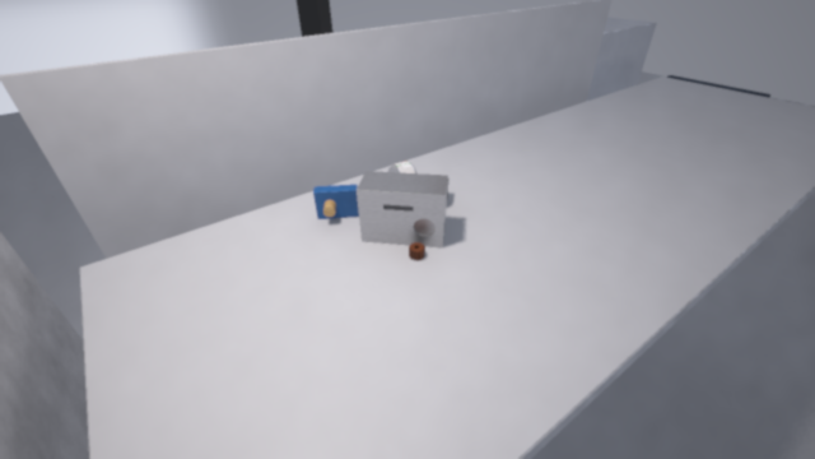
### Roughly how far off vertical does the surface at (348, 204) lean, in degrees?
0°

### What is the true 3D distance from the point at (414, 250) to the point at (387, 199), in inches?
3.5 inches

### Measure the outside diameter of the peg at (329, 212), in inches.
0.8 inches

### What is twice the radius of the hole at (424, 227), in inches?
1.4 inches

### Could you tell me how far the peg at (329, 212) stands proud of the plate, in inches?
0.9 inches

